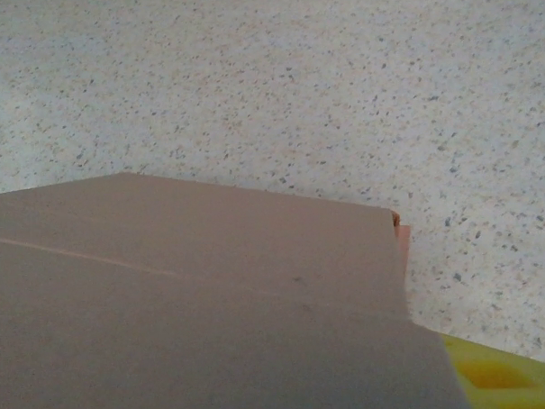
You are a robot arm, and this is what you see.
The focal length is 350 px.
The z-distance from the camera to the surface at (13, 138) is 28 centimetres.
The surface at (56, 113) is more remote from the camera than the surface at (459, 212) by 9 centimetres.
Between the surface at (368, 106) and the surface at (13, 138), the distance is 28 centimetres.
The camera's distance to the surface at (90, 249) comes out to 10 centimetres.
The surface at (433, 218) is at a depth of 20 centimetres.
